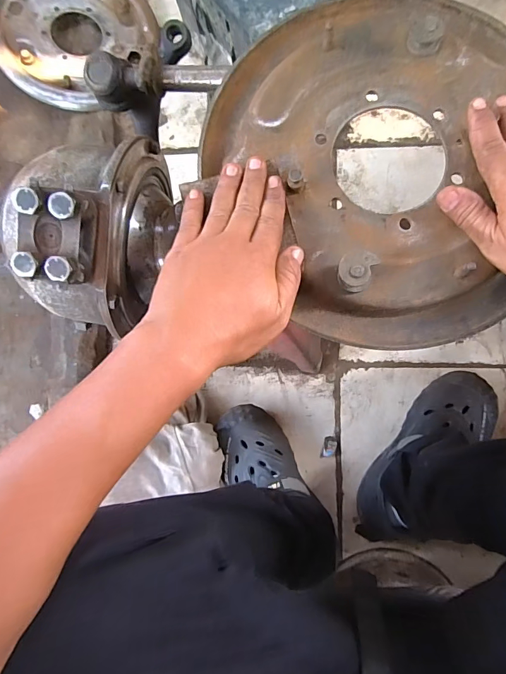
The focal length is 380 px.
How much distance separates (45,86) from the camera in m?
0.70

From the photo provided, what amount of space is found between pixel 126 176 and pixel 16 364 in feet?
1.70

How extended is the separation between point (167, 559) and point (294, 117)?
34.2 centimetres

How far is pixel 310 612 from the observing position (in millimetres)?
306

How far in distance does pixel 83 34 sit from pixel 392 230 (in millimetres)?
785

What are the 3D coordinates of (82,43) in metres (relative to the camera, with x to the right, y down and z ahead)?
(-0.314, -0.548, 0.732)

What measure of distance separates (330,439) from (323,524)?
0.15 meters

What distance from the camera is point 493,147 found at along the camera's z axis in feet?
0.88

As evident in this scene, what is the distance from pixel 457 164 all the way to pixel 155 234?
10.42 inches

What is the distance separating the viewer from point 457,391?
56.0 centimetres

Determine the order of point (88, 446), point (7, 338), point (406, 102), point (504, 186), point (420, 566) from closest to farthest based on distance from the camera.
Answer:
point (88, 446) < point (504, 186) < point (406, 102) < point (420, 566) < point (7, 338)

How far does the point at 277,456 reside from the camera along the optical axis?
0.57m

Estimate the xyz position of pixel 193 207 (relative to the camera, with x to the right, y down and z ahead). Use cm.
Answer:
(-4.5, -10.1, 30.1)

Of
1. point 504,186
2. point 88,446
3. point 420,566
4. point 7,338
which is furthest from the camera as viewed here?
point 7,338

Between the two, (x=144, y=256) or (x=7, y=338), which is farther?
(x=7, y=338)

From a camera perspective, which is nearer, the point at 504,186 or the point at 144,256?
the point at 504,186

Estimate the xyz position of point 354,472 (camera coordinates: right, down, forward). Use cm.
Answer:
(16.5, 21.7, 60.9)

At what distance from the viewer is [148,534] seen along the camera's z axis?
0.27 meters

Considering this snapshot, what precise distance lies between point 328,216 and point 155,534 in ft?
0.88

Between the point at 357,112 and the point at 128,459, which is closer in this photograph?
the point at 128,459

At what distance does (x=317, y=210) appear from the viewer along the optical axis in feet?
1.00

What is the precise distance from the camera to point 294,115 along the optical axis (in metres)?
0.31

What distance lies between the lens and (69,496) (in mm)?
208
